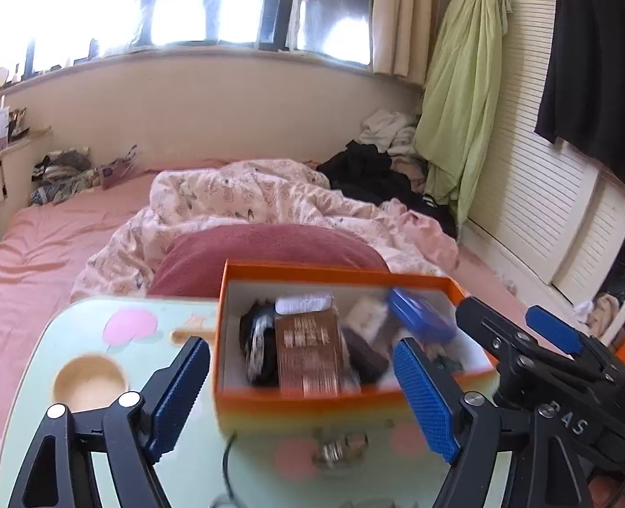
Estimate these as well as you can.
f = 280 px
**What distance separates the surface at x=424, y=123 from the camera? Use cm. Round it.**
101 centimeters

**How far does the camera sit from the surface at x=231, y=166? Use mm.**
844 millimeters

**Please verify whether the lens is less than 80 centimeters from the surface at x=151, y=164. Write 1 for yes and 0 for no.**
0

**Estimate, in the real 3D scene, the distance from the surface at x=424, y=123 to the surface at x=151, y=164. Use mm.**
1196 millimeters

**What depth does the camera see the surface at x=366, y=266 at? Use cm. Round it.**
37 centimeters

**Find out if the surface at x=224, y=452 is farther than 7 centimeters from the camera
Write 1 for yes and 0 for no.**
1

